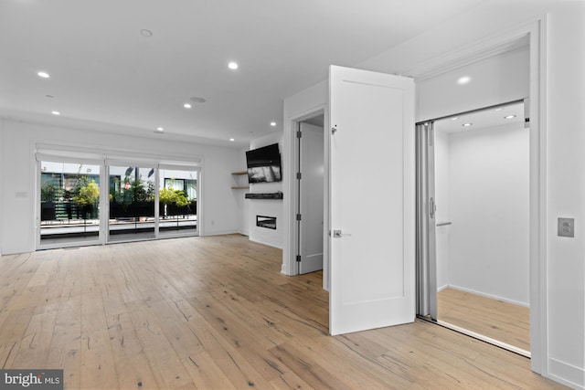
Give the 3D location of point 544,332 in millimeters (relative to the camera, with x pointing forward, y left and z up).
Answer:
(1779, -1719, -942)

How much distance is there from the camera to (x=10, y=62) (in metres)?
3.08

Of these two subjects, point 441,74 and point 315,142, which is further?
point 315,142

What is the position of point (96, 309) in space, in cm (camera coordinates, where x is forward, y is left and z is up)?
(283, 213, -124)

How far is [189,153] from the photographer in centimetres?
781

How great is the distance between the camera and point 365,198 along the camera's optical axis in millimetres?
2408

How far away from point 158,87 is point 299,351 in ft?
12.8

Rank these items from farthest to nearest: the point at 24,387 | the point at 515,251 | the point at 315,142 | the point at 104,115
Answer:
the point at 104,115 > the point at 315,142 > the point at 515,251 > the point at 24,387

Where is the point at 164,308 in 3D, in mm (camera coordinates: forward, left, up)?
(2855, 1407, -1241)

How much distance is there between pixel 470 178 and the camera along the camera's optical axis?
3545 mm

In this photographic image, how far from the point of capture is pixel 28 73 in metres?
3.35

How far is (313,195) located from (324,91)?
1.62 meters

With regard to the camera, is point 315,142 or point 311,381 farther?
point 315,142

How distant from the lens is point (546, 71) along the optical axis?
1.77 meters

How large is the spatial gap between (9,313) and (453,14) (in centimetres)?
516

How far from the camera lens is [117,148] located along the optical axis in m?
6.64

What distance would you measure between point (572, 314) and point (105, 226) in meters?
8.13

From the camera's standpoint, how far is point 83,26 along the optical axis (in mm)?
2441

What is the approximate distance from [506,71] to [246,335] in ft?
10.1

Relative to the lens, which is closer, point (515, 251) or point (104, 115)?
point (515, 251)

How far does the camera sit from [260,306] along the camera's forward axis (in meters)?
2.93

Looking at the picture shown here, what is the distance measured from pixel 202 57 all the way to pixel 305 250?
10.1 ft

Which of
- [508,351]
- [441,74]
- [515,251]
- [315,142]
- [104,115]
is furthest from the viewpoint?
[104,115]
